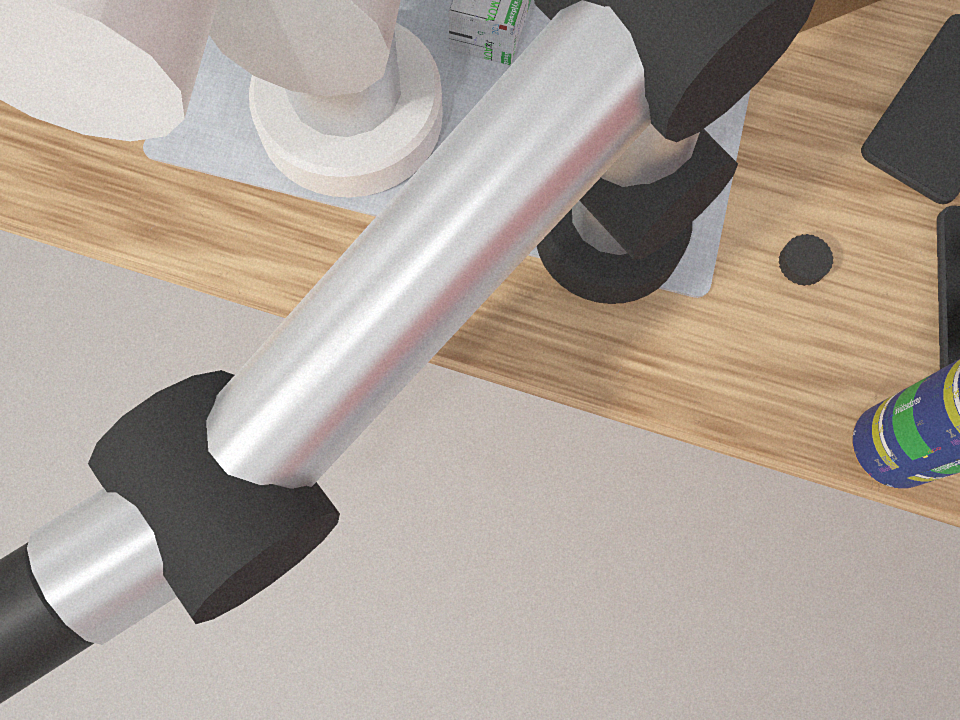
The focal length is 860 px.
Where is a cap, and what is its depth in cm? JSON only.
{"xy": [805, 259], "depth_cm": 55.5}
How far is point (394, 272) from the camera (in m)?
0.329
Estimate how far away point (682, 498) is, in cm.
132.3
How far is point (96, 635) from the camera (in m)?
0.349
